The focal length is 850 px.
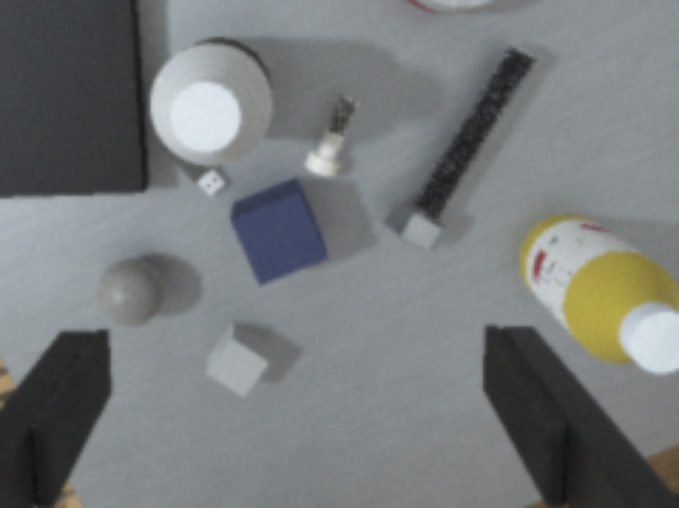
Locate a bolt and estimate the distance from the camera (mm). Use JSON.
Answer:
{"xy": [330, 140], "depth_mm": 488}

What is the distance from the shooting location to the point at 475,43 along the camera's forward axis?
494 millimetres

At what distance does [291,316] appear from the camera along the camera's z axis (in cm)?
53.3

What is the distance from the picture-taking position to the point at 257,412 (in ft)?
1.805

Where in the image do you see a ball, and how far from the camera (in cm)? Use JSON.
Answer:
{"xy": [132, 293], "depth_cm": 48.0}

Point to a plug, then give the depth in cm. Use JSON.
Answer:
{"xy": [197, 174], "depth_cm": 49.5}

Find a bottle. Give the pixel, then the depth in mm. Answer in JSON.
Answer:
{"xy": [214, 100], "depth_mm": 357}

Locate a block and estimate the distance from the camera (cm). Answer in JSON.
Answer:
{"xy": [276, 231], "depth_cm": 47.3}

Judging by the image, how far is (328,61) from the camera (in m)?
0.490

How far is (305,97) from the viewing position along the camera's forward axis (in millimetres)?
495
